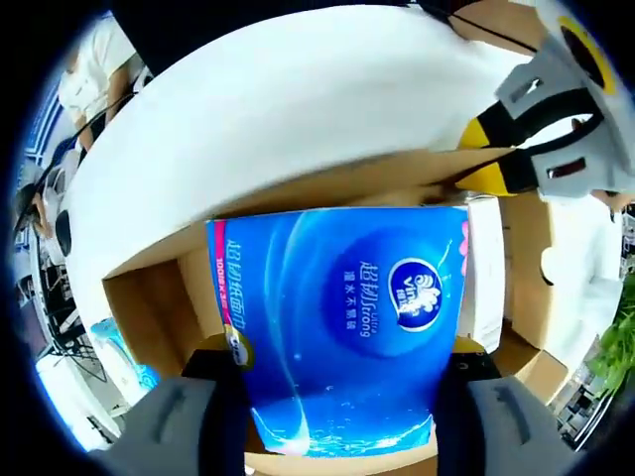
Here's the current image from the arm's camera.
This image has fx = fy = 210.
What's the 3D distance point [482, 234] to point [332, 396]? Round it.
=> Approx. 11 cm
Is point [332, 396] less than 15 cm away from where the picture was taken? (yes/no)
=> Yes
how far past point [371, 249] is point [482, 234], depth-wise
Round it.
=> Approx. 4 cm
